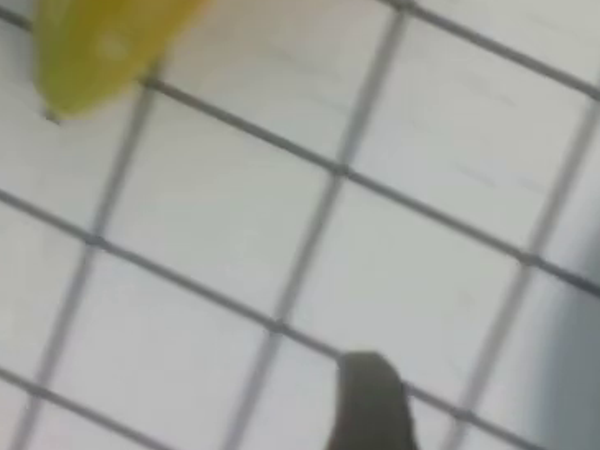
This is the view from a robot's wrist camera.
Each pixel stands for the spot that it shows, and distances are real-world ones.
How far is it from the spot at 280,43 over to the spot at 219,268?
The distance of the spot at 280,43 from the spot at 219,268 is about 5.7cm.
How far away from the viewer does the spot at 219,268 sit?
Along the camera's viewing axis, the spot at 219,268 is 24.8cm out.
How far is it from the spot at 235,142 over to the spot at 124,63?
Measured in 3D, the distance from the spot at 235,142 to the spot at 124,63 is 4.2cm.
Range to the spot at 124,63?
Along the camera's viewing axis, the spot at 124,63 is 21.4cm out.
